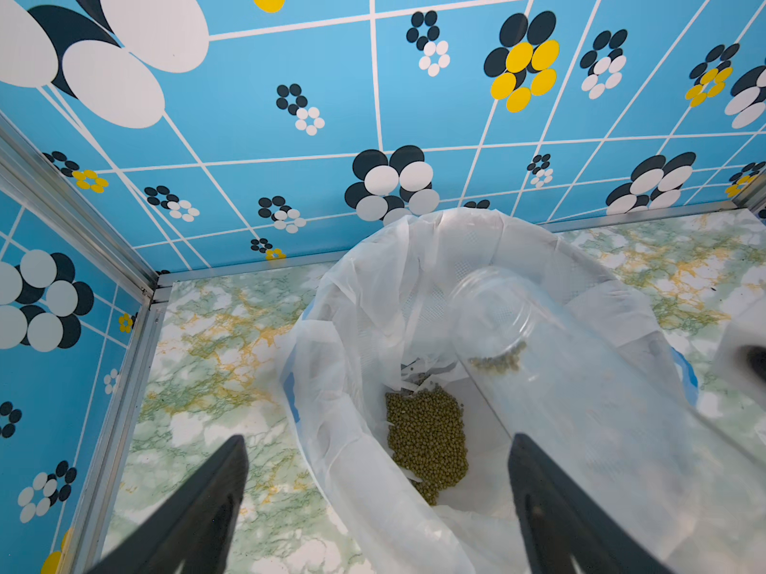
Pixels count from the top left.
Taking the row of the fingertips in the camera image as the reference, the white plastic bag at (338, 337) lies above it.
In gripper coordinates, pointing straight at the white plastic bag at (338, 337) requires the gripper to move down.
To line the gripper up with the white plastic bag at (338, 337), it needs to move 22 millimeters left.
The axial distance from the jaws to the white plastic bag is 112 millimeters.
